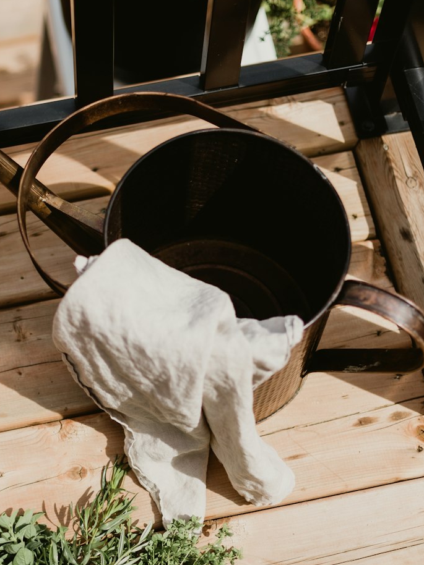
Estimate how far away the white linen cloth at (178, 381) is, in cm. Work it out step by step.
Edges: (165, 265), (165, 525)
Actual span ≈ 27.3 cm
Apparent span = 525 - 265 = 260 px
Focal length ≈ 750 px
Distance = focal length × actual span / apparent span = 750 × 27.3 / 260 = 78.8 cm
